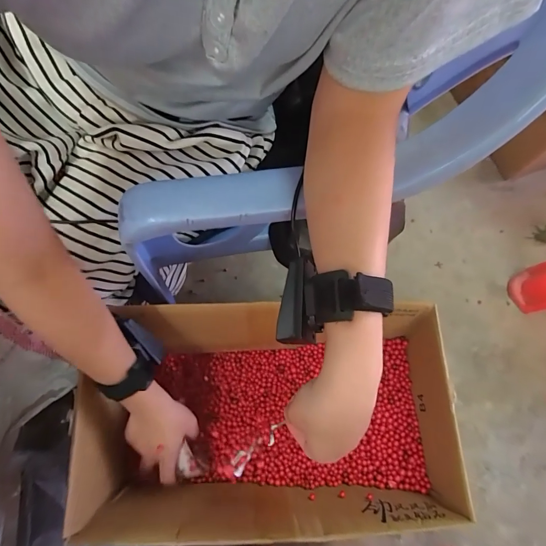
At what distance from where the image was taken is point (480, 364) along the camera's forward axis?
84.7 cm

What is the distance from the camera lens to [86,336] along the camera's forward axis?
31.3 centimetres

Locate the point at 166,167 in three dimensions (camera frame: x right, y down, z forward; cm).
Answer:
(-11.9, -11.6, 38.3)

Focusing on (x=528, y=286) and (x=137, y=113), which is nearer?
(x=137, y=113)

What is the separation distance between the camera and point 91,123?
1.249ft

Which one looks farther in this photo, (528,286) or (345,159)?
(528,286)

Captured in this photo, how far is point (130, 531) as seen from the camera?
0.35 m

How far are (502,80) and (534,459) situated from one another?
901mm

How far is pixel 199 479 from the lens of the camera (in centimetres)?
47.0

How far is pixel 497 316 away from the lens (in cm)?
90.7

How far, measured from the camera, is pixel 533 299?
86.9 cm

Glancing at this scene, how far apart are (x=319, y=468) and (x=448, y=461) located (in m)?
0.16

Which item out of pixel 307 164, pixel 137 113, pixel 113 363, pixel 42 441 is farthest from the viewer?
pixel 42 441

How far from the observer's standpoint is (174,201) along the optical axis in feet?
0.93

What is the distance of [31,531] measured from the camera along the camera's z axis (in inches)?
19.93

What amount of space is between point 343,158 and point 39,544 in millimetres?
700

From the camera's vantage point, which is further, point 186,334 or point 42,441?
point 42,441

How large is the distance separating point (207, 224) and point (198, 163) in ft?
0.44

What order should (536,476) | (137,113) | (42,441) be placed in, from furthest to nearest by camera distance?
(536,476) > (42,441) > (137,113)

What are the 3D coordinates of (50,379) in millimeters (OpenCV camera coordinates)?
(-290, 138, 425)

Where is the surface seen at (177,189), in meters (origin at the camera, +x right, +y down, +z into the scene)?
(-0.079, -0.068, 0.284)

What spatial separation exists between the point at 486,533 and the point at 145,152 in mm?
996

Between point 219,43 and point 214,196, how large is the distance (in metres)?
0.11
